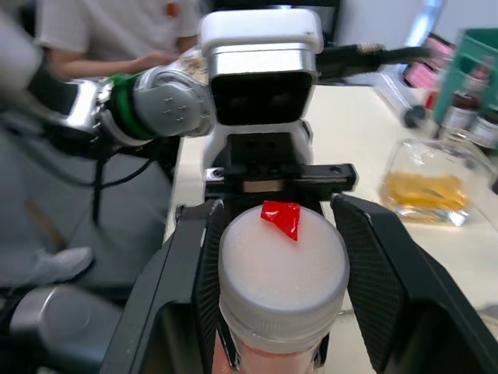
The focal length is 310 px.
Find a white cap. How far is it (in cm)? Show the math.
Position in the image: (282, 284)
Edges: (220, 277), (346, 282)
Size in the image = sqrt((346 - 220)**2 + (282 - 277)**2) = 126 px
True size ~ 3.4 cm
Distance = focal length * true size / size in the image = 310 * 3.4 / 126 = 8.4 cm
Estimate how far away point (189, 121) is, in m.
0.249
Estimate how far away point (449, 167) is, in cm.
33.6
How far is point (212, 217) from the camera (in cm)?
8.7
